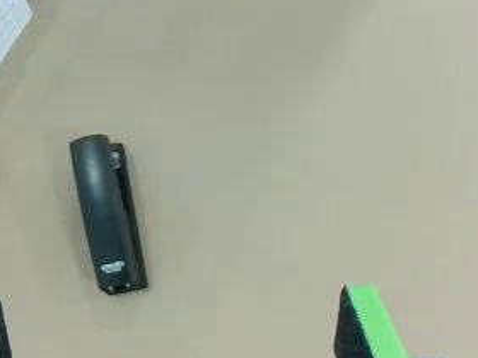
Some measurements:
<question>Roughly how long would you say the stapler is?</question>
<answer>11.5cm.</answer>
<question>How broad is the stapler?</question>
<answer>Close to 3.9cm.</answer>
<question>From where this photo was taken, how far away is the stapler?</question>
<answer>Roughly 43.9cm from the viewpoint.</answer>
